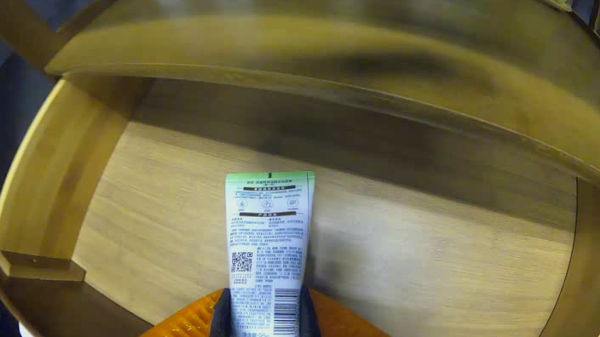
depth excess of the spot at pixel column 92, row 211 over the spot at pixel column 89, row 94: 4.1 centimeters
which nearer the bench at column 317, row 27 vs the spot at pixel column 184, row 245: the bench at column 317, row 27
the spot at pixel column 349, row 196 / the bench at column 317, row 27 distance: 14.0 centimeters
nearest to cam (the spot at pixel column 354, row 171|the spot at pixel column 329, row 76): the spot at pixel column 329, row 76
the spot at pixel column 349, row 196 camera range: 21.3 centimeters
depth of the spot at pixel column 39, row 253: 16.5 centimeters
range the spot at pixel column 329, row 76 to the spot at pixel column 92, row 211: 28.0 centimeters
